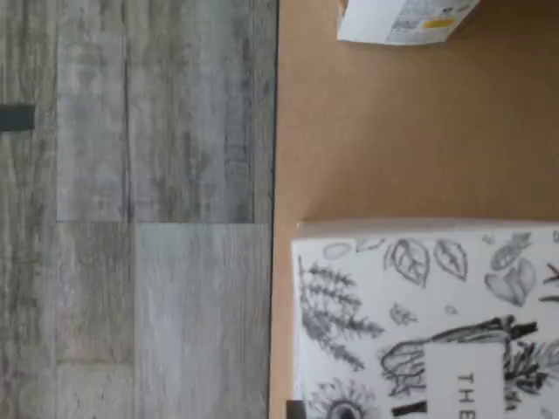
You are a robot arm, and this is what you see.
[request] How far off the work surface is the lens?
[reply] 28.8cm
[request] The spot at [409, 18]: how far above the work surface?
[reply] 4.2cm
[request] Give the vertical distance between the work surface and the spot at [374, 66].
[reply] 0.0cm
